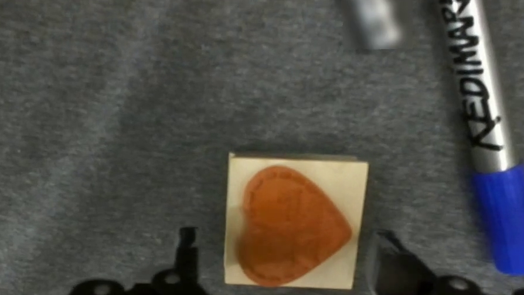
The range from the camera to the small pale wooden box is 16.3 centimetres.
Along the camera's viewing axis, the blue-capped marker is 16.7 centimetres out.
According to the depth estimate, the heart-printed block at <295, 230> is 16.7 centimetres from the camera.
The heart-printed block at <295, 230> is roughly 4.2 centimetres across.
